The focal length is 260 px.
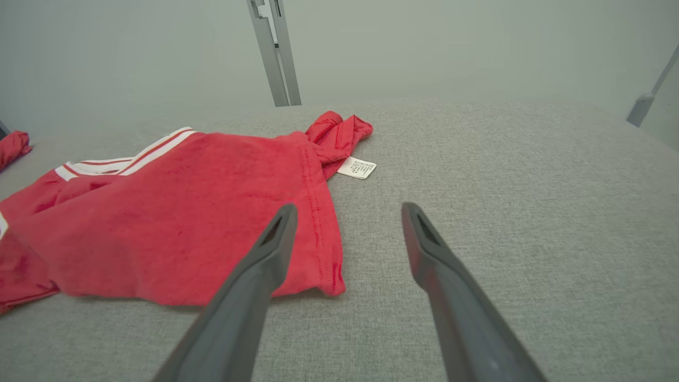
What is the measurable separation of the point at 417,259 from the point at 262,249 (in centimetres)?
5.0

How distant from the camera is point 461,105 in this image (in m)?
0.364

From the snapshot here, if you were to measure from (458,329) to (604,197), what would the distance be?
24.3cm

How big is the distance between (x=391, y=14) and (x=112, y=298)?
681mm

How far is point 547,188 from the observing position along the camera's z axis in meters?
0.220

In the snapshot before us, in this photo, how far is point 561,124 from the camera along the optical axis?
0.306 m

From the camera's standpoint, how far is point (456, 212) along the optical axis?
0.207 meters

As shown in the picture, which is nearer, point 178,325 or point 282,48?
point 178,325

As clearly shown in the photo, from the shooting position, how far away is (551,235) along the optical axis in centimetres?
18.4

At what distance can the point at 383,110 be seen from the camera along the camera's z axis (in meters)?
0.368

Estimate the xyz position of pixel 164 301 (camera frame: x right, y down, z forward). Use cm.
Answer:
(-10.6, 6.8, 15.8)

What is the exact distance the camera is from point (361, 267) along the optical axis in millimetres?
180

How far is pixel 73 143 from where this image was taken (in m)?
0.394

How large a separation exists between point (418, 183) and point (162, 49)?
2.504ft

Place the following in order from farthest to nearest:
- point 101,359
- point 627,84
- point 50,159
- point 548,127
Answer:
point 627,84, point 50,159, point 548,127, point 101,359

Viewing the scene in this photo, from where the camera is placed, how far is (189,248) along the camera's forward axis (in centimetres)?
16.9

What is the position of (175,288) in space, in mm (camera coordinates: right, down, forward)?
(-100, 60, 159)

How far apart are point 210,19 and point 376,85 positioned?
43.1 centimetres

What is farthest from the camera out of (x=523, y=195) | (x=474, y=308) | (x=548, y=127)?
(x=548, y=127)

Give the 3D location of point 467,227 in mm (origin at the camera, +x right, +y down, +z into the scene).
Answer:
(96, 28, 195)

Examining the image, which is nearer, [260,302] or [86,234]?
[260,302]

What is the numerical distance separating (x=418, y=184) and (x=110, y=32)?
2.835 ft
